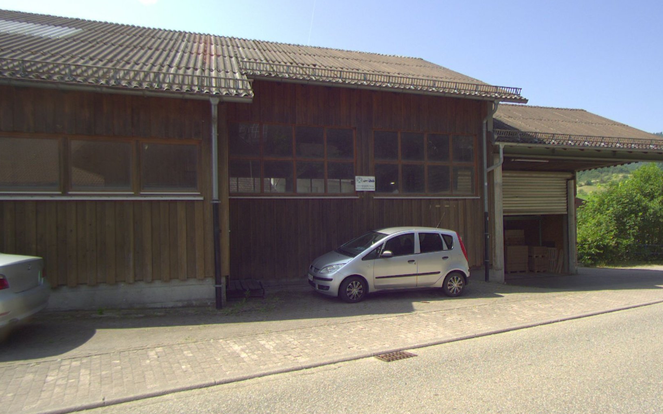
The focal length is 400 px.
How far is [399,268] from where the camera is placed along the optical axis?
8.80 meters

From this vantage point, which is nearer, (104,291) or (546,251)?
(104,291)

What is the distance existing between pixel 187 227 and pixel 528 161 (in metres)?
15.0

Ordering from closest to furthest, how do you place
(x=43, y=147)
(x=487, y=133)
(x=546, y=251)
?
(x=43, y=147) < (x=487, y=133) < (x=546, y=251)

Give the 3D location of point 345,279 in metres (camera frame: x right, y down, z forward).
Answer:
(0.29, 1.48, 8.44)

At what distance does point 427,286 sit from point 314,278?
3008 millimetres

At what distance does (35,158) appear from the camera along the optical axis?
27.4 ft

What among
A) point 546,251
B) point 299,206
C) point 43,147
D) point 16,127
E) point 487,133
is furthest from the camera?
point 546,251

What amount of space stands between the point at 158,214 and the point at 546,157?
49.0 feet

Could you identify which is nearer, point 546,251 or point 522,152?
point 522,152

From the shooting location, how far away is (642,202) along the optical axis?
82.6 ft

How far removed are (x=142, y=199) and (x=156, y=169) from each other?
6.48 feet

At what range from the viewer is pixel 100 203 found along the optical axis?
7.32m

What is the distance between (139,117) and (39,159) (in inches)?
103

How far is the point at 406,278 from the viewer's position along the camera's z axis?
8.86 meters

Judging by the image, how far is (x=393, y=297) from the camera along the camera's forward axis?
8.79 m

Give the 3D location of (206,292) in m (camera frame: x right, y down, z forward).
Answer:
(-2.44, 1.62, 7.80)

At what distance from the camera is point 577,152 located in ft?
45.6

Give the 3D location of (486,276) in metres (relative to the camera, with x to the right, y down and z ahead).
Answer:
(4.87, 2.10, 12.42)

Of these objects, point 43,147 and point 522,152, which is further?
point 522,152

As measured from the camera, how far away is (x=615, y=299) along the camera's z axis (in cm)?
877

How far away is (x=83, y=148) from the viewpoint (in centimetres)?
857

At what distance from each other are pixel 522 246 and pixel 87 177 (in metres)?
19.0
